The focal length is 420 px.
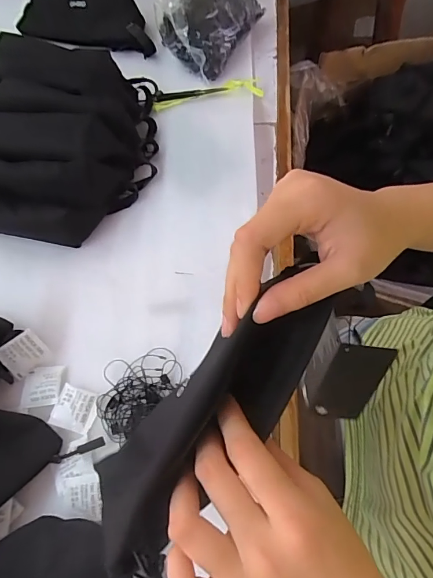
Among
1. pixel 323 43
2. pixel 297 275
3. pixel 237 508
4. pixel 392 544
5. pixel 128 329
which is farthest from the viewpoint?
pixel 323 43

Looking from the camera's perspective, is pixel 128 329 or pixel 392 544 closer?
pixel 392 544

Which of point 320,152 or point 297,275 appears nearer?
point 297,275

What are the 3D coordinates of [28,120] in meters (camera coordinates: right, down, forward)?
(-0.208, -0.187, 0.487)

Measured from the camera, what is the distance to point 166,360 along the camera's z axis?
423 mm

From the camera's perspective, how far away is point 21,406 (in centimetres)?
41.8

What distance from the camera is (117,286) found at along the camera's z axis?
0.47 metres

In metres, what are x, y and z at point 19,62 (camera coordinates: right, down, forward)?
(-0.230, -0.265, 0.515)

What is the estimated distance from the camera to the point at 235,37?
23.55 inches

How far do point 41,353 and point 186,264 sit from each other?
17.4 centimetres

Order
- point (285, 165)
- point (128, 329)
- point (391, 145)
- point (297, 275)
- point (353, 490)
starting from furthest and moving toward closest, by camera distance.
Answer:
point (391, 145)
point (285, 165)
point (128, 329)
point (353, 490)
point (297, 275)

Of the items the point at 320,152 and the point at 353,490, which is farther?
the point at 320,152

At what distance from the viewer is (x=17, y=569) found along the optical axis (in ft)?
1.08

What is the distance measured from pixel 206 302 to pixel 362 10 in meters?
1.67

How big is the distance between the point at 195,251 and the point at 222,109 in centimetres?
21.9

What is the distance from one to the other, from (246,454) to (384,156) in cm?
81.1

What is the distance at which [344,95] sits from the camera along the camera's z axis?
94.3 centimetres

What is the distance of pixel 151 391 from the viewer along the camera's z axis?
16.08 inches

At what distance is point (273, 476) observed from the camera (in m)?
0.19

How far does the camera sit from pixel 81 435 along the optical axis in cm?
39.8

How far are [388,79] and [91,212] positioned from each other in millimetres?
739

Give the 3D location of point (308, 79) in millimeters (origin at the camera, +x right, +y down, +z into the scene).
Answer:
(190, -431, 862)

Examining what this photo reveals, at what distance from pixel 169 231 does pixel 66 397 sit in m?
0.21
